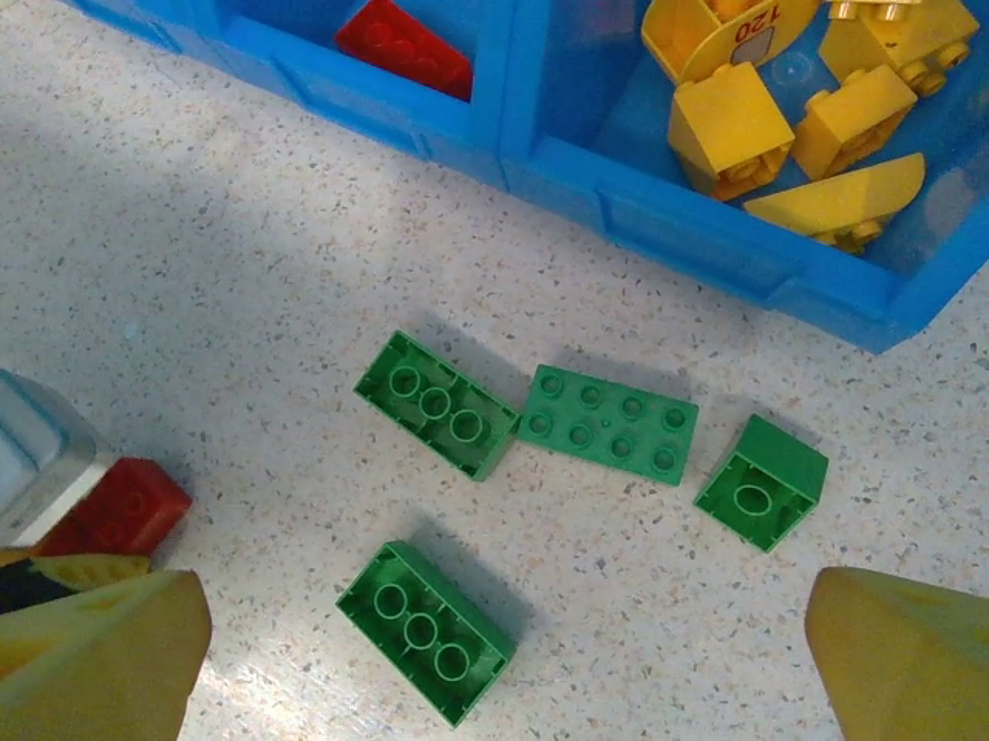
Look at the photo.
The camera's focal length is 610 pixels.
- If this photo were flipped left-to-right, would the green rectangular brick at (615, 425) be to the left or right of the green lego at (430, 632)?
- left
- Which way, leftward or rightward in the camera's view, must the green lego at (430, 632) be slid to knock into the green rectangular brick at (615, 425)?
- rightward
